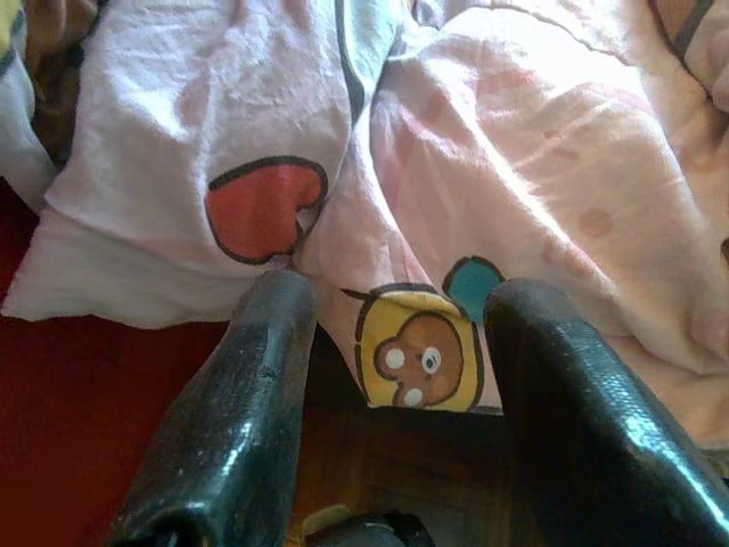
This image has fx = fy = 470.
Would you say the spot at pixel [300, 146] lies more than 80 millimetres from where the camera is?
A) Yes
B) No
A
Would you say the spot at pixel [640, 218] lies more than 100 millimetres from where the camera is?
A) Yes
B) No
A
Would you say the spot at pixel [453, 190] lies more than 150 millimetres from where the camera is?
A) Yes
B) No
A
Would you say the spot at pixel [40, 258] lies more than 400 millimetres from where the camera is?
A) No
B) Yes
A
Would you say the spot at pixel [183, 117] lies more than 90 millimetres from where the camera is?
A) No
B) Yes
B
